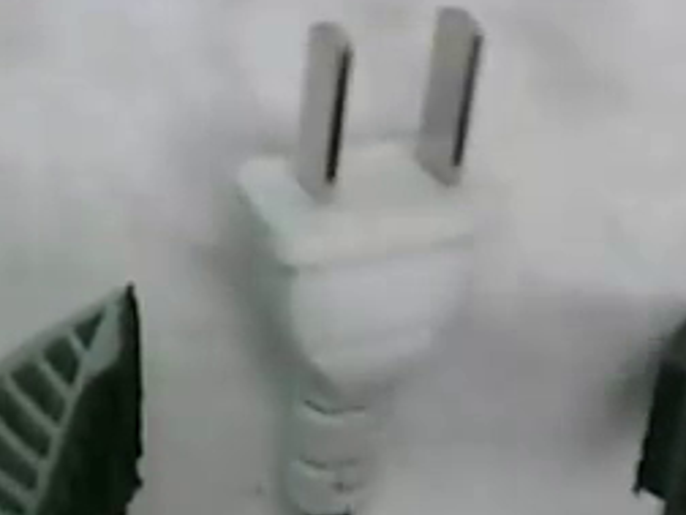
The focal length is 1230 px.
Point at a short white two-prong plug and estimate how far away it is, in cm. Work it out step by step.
Location: (366, 227)
Opposite edges: (261, 260), (470, 264)
Apparent size = sqrt((470 - 261)^2 + (264 - 260)^2) = 209 px
Actual size: about 2.1 cm
Depth = focal length * actual size / apparent size = 1230 * 2.1 / 209 = 12.4 cm
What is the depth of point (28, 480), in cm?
10.0
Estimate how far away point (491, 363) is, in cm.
13.4
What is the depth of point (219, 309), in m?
0.14
